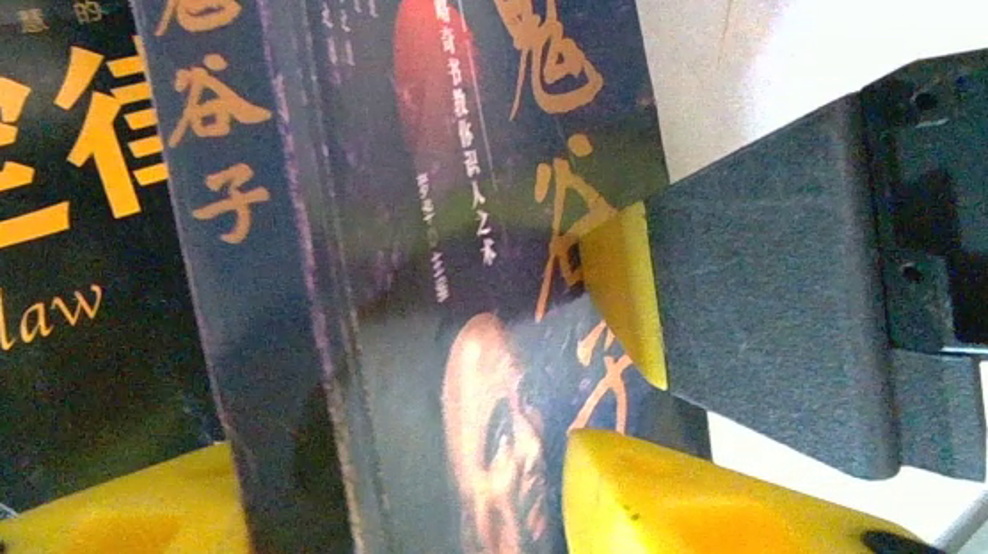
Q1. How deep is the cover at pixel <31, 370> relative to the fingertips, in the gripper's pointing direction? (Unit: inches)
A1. It's 0.6 inches.

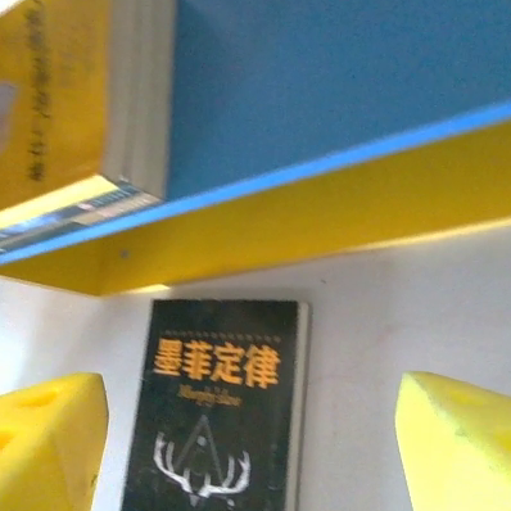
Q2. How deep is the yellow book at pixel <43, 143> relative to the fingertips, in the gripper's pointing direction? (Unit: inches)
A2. It's 7.5 inches.

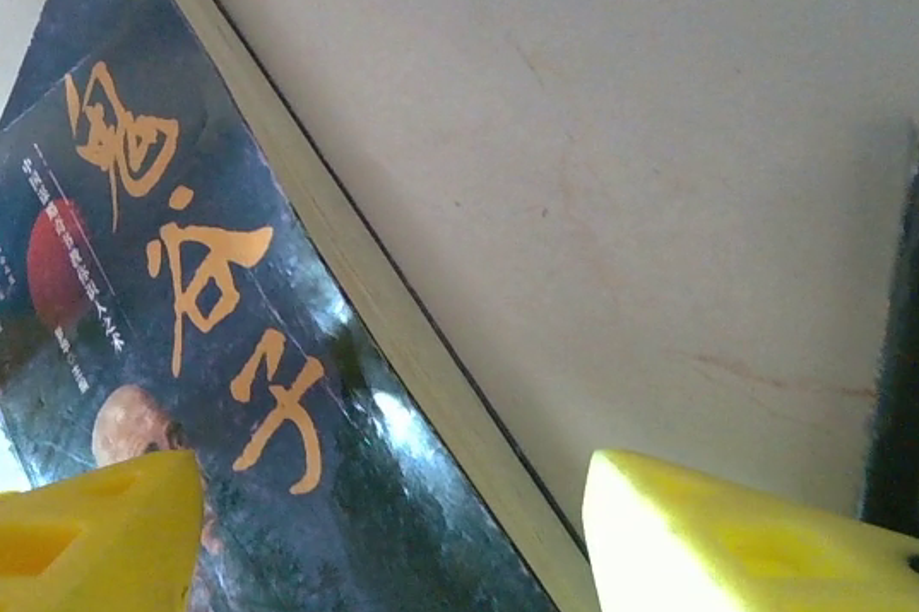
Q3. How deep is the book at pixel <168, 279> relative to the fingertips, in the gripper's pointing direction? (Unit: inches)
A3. It's 3.0 inches.

